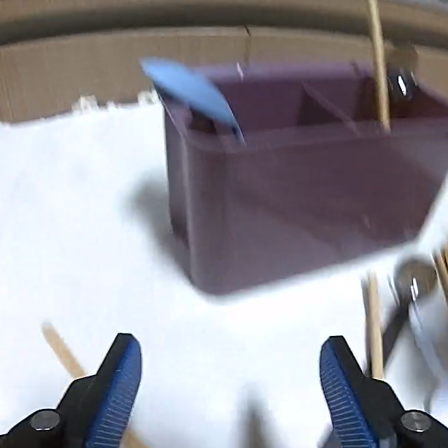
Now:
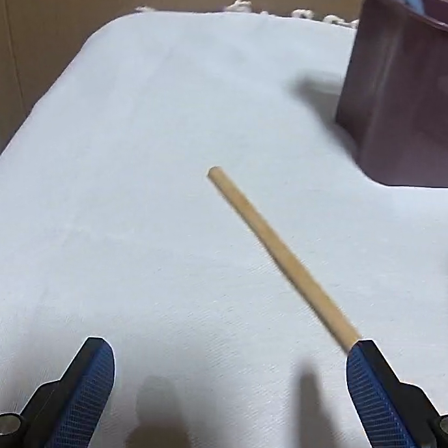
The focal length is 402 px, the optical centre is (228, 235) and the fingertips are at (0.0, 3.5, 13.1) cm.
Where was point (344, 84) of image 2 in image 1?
[170, 194]
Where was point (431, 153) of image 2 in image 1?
[275, 237]
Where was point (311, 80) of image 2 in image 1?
[151, 183]
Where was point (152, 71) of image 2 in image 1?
[2, 206]
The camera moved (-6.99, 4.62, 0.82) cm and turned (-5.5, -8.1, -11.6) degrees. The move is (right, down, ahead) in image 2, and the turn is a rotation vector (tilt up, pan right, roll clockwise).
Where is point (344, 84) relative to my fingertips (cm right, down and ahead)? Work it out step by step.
Match in image 1: (170, 194)
Lens distortion: too large to triangulate
Depth by eye: about 24.4 cm
Right of the camera: about 7.7 cm
Down from the camera: about -10.0 cm
From the fingertips = (right, down, depth) - fingertips = (7.7, -10.0, 24.4) - (0.0, 3.5, 13.1) = (7.7, -13.5, 11.3) cm
Would closing now pinch that exact spot? no
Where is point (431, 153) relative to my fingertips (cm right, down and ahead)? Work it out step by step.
Match in image 1: (275, 237)
Lens distortion: too large to triangulate
Depth by eye: about 21.0 cm
Right of the camera: about 11.9 cm
Down from the camera: about -4.8 cm
From the fingertips = (right, down, depth) - fingertips = (11.9, -4.8, 21.0) - (0.0, 3.5, 13.1) = (11.9, -8.3, 7.9) cm
Would closing now pinch that exact spot? no
